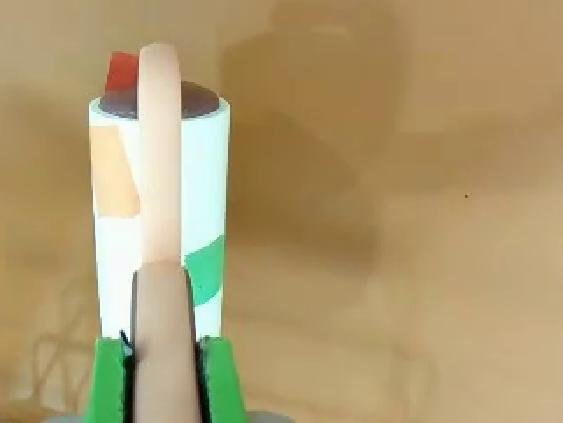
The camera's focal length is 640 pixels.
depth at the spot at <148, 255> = 154 mm
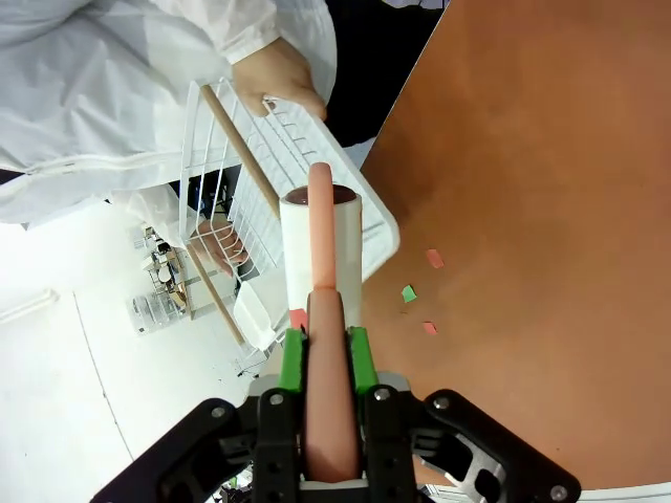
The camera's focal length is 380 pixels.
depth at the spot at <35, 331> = 3702 mm
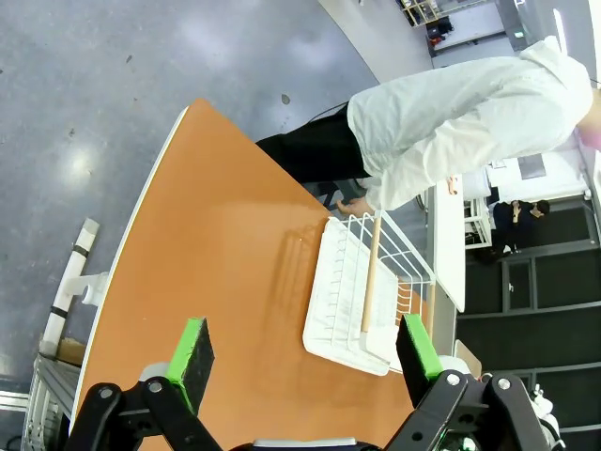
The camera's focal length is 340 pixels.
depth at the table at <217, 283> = 514 mm
